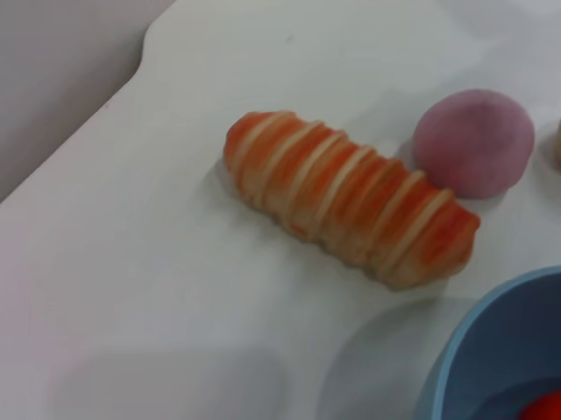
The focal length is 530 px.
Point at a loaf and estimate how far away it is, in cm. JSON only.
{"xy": [351, 211], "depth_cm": 26.9}
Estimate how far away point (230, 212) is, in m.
0.312
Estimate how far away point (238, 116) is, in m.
0.354
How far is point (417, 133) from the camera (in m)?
0.317
